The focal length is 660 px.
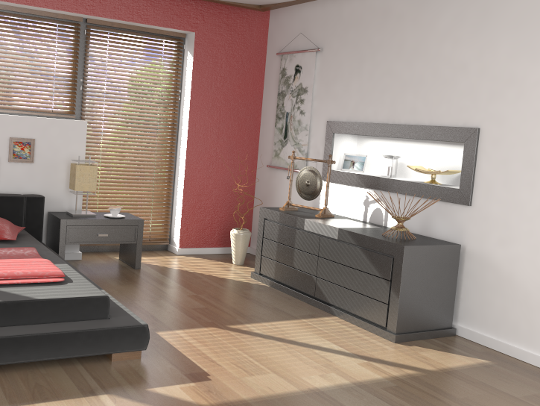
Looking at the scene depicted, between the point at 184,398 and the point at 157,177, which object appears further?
the point at 157,177

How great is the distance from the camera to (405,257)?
13.6ft

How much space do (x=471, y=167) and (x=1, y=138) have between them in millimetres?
3578

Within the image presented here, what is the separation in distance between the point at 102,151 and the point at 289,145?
173 centimetres

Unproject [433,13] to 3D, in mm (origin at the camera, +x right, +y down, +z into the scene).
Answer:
(1151, -1341, 4702)

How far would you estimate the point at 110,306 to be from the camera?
3.69m

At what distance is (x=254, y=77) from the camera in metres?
6.50

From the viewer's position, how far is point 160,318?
4.20 meters

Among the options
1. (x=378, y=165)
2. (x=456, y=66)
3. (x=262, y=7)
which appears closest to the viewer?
(x=456, y=66)

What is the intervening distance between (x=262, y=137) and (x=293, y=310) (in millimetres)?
2347

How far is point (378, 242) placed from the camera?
14.2 feet

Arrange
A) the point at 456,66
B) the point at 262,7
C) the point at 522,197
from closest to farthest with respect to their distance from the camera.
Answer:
the point at 522,197 → the point at 456,66 → the point at 262,7

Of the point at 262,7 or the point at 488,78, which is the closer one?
the point at 488,78

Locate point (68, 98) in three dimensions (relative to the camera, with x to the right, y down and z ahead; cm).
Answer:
(-179, -93, 578)

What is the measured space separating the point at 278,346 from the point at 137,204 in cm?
279

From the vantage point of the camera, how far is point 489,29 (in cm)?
430

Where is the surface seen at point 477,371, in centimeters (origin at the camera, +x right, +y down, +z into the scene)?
(116, 94, 380)

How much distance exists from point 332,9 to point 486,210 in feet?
7.67

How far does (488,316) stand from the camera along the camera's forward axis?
4.29m

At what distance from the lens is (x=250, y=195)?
6.66 meters

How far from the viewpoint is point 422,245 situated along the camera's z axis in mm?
4209

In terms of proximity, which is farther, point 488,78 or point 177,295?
point 177,295

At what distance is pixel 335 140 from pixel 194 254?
71.1 inches
